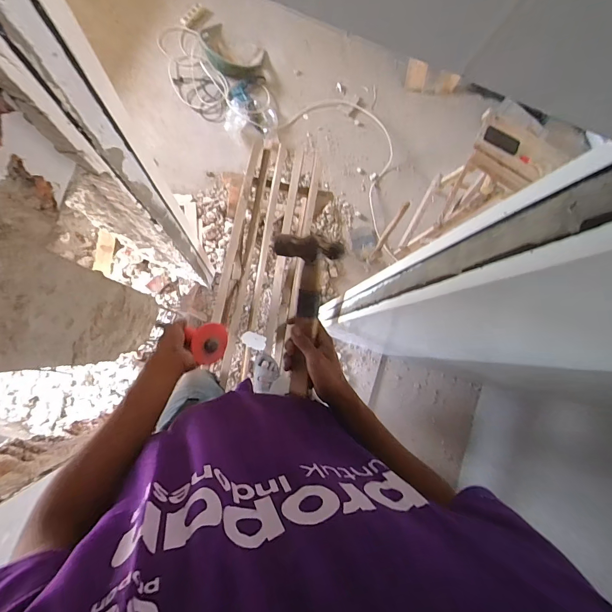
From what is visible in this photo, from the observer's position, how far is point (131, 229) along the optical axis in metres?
1.111

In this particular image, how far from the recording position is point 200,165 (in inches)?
93.09

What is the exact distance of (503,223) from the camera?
57.7 centimetres

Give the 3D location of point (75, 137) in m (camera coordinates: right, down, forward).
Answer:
(-0.370, -0.271, 0.567)

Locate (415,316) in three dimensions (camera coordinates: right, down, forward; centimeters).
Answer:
(58.0, 5.8, 187.5)

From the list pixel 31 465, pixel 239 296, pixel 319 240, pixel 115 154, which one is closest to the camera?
pixel 319 240

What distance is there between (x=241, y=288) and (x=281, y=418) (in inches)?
43.87

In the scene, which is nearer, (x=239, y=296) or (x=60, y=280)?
(x=60, y=280)

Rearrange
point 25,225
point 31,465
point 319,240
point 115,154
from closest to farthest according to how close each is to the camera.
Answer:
point 319,240 < point 25,225 < point 115,154 < point 31,465

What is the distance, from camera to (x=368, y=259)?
8.088ft

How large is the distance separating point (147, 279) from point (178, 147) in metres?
0.941

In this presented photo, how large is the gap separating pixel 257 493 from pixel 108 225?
3.340 feet

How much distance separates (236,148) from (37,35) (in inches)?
80.20

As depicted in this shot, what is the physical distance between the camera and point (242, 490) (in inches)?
13.40

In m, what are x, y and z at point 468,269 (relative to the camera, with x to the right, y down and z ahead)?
(0.301, -0.068, 0.652)

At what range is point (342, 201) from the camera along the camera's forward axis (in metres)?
2.505

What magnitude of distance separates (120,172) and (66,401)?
1838mm

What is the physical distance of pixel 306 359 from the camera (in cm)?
52.4

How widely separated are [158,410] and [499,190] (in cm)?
164.2

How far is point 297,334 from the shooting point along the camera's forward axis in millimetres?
522

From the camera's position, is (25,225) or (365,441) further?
(25,225)

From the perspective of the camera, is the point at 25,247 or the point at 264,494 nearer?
the point at 264,494

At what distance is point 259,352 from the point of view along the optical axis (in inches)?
58.01
